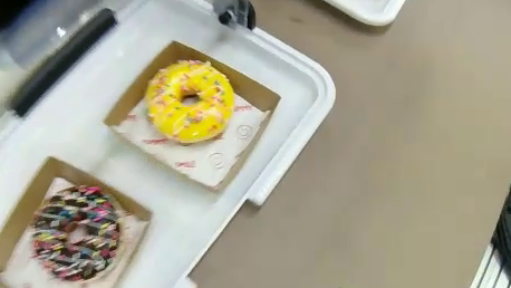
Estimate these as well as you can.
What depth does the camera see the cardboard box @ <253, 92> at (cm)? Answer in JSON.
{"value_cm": 42.9}
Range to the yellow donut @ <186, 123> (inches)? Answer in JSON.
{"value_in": 15.7}
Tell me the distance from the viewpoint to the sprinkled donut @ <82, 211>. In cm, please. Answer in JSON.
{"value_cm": 36.5}
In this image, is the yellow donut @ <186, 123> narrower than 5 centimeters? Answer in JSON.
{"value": false}
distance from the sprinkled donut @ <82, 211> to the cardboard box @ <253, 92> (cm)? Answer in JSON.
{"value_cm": 21.9}
